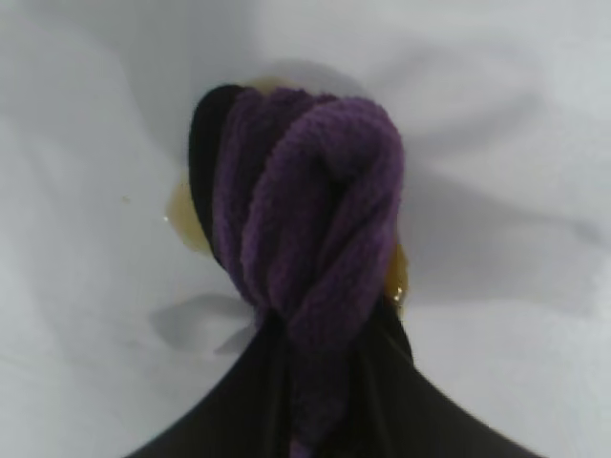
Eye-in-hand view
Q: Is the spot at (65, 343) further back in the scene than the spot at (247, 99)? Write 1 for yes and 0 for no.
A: 1
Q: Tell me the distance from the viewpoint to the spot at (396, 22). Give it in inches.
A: Around 4.5 inches
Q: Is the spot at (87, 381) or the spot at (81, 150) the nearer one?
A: The spot at (81, 150)
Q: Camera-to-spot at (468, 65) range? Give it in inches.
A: Around 4.5 inches
